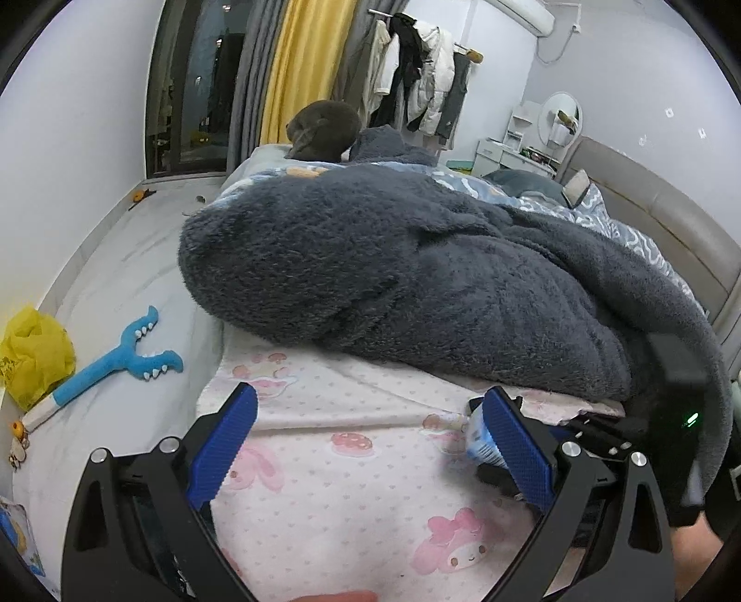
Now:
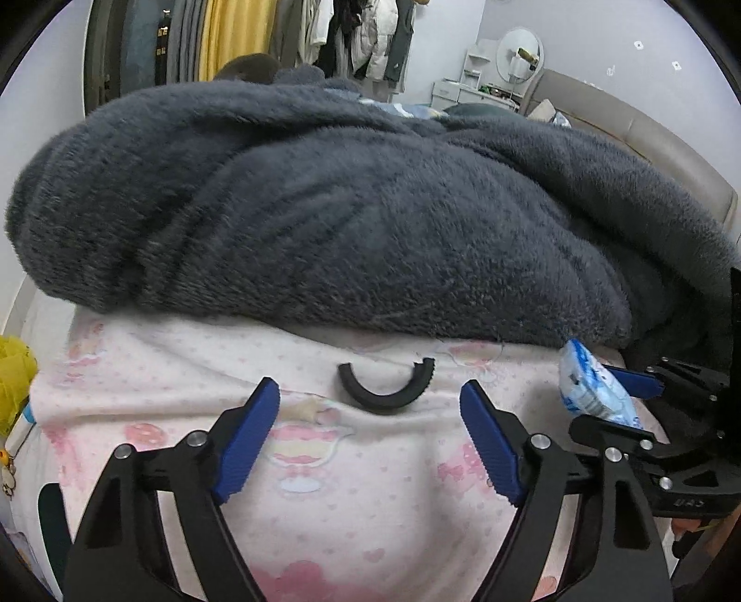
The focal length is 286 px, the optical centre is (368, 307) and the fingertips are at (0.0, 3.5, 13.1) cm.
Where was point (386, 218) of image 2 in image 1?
[504, 313]
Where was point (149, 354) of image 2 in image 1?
[354, 384]
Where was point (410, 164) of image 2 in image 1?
[511, 272]
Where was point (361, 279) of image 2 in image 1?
[491, 349]
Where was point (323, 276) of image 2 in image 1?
[471, 346]
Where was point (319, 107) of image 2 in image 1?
[459, 218]
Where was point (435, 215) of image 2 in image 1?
[528, 314]
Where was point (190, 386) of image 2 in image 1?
[396, 408]
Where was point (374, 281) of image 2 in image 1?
[497, 351]
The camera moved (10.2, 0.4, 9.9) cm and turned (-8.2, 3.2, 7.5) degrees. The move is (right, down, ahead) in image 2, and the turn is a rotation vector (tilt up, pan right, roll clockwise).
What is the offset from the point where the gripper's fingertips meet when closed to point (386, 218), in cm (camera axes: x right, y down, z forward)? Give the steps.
Match in image 1: (504, 313)
Lens distortion: too large to triangulate
Depth by eye: about 15.4 cm
Right of the camera = (x - centre x) * depth / focal length = (386 - 368) * 15.4 / 286 = 1.0 cm
Down from the camera = (y - centre y) * depth / focal length = (218 - 307) * 15.4 / 286 = -4.8 cm
From the fingertips = (right, down, depth) - fingertips = (1.0, -4.8, 15.4) - (0.0, 3.5, 13.1) = (1.0, -8.3, 2.3) cm
If I closed now, would that point be between the fingertips? no
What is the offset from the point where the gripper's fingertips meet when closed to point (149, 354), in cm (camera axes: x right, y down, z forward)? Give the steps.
Match in image 1: (354, 384)
Lens distortion: too large to triangulate
Depth by eye: about 12.3 cm
Right of the camera: about -12.2 cm
Down from the camera: about 2.6 cm
From the fingertips = (right, down, depth) - fingertips = (-12.2, 2.6, 12.3) - (0.0, 3.5, 13.1) = (-12.2, -0.9, -0.8) cm
If I closed now, would that point be between the fingertips? no
